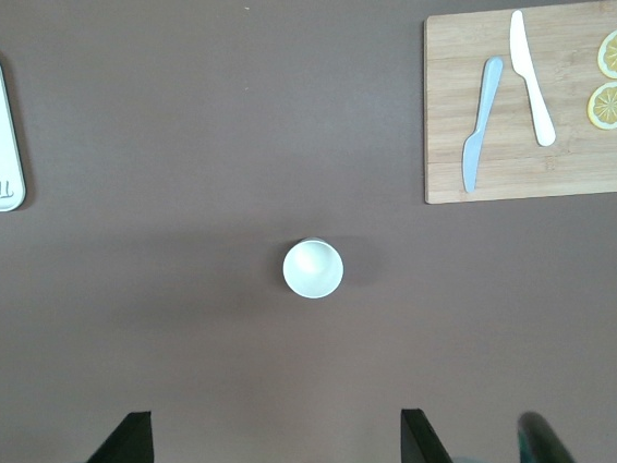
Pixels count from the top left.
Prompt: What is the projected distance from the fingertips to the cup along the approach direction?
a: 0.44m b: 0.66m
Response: a

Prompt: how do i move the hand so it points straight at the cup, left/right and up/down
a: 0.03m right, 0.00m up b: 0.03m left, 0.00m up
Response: a

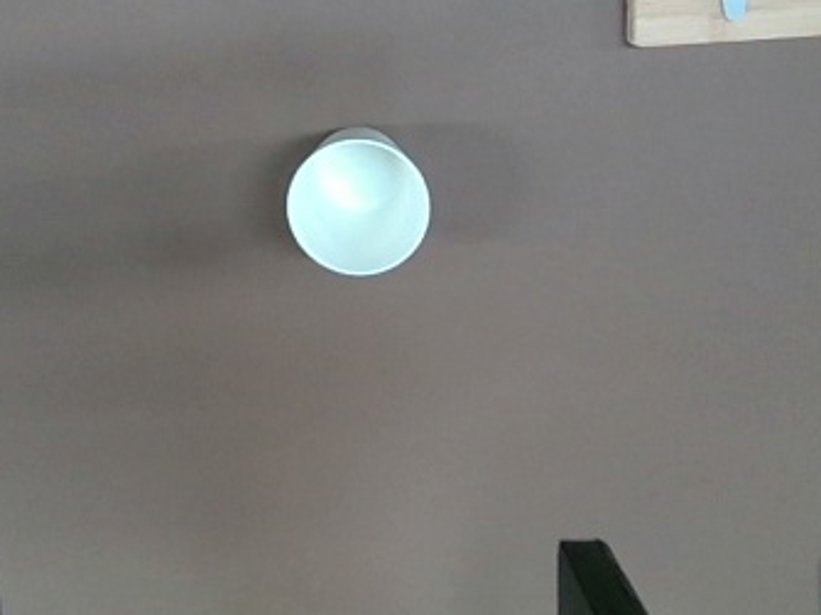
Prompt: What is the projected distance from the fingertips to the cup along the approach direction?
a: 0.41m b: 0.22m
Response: a

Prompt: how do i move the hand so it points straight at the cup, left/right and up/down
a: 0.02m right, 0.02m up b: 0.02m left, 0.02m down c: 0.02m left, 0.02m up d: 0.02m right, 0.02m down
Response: a

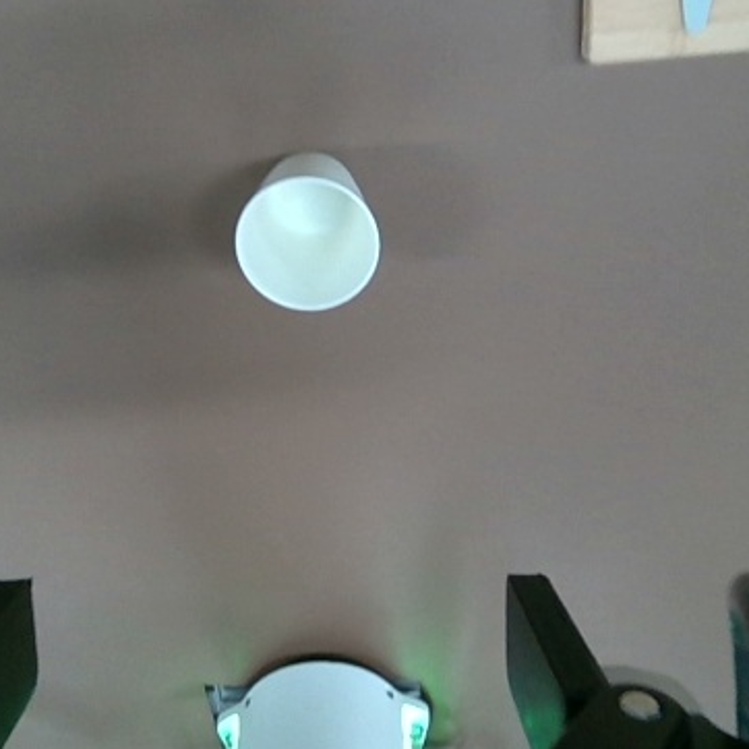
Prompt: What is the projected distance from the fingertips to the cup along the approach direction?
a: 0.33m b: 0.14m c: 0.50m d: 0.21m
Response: a

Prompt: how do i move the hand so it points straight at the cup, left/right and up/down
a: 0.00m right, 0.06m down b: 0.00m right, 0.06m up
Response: b

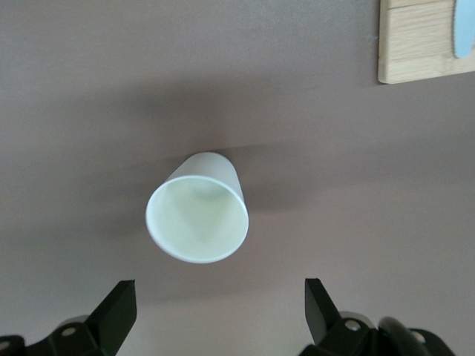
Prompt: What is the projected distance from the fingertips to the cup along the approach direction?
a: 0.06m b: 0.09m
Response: b

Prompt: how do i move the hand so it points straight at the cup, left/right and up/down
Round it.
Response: 0.02m left, 0.01m up

